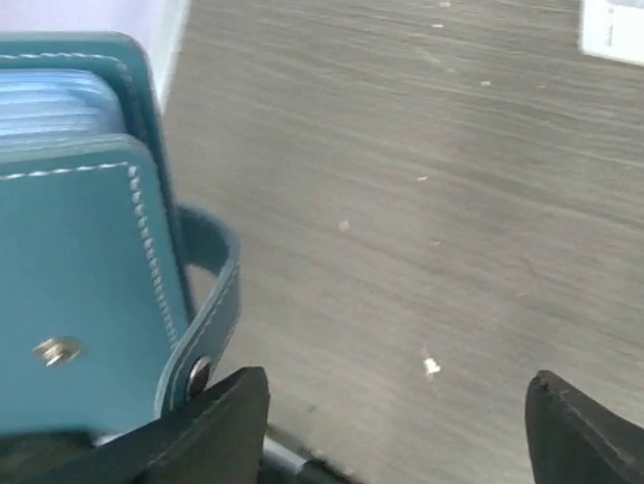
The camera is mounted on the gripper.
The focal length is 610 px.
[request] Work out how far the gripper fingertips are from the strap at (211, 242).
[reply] 0.05 m
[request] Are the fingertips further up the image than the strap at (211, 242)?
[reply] No
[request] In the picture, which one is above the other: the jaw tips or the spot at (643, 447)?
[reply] The jaw tips
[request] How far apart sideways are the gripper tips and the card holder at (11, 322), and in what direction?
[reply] Left by 0.07 m
